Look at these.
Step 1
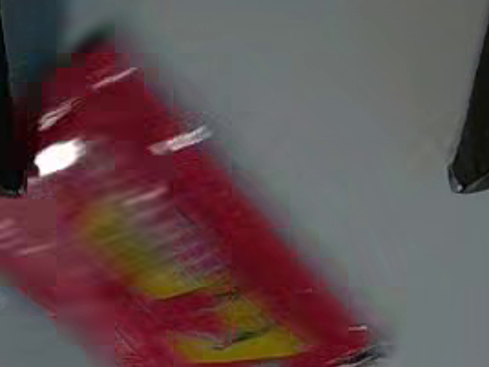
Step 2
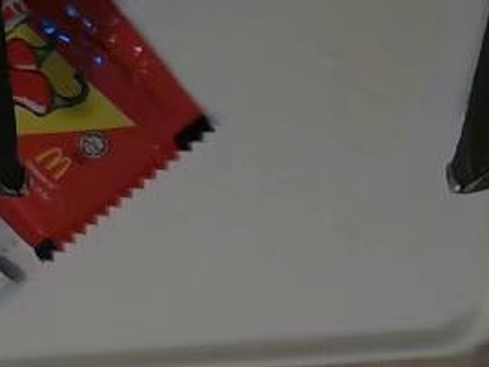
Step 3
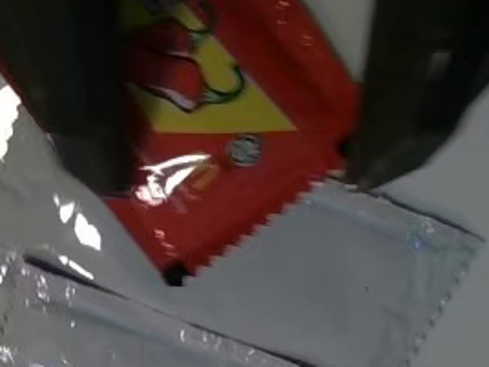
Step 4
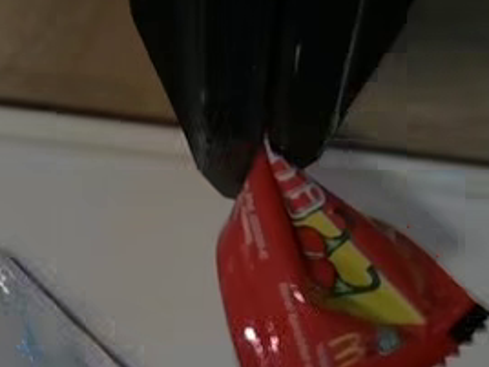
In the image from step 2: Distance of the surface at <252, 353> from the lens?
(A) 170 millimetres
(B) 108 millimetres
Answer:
(A)
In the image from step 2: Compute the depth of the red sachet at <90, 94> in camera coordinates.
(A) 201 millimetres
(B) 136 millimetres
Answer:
(B)
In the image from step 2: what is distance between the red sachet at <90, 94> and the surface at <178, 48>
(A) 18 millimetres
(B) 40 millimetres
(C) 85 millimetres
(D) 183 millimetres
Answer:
(A)
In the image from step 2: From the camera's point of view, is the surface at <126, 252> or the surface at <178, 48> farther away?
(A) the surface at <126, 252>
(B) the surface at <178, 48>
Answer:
(A)
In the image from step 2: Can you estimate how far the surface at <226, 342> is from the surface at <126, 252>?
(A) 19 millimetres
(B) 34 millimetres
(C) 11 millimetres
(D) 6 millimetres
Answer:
(B)
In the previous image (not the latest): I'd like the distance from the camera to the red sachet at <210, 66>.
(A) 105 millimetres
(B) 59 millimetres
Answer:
(A)
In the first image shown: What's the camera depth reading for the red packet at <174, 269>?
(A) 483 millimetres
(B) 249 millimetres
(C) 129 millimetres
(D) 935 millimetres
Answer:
(C)
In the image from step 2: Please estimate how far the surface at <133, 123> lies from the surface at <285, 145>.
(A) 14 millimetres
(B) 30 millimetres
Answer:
(B)
